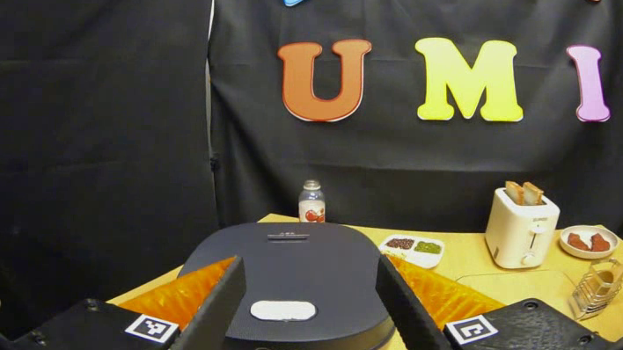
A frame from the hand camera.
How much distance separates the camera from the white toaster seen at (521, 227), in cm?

42.9 cm

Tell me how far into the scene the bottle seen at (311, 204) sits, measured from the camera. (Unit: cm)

64.7 cm

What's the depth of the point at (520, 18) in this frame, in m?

0.566 m

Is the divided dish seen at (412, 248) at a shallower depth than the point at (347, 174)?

Yes

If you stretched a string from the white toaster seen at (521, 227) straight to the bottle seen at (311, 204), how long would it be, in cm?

46.0 cm

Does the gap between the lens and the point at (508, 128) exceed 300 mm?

Yes

